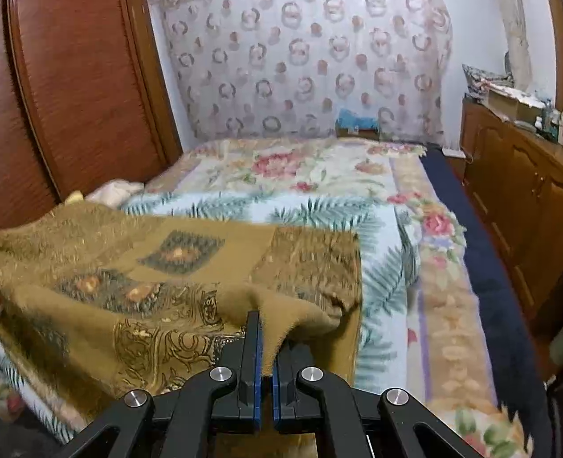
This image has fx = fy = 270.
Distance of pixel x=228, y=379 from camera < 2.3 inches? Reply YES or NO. NO
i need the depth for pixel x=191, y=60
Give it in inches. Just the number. 76.9
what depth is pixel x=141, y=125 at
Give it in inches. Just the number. 48.8
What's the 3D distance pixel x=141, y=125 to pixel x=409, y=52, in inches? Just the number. 72.3
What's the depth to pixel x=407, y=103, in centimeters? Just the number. 180.5
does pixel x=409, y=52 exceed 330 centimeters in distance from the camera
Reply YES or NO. NO
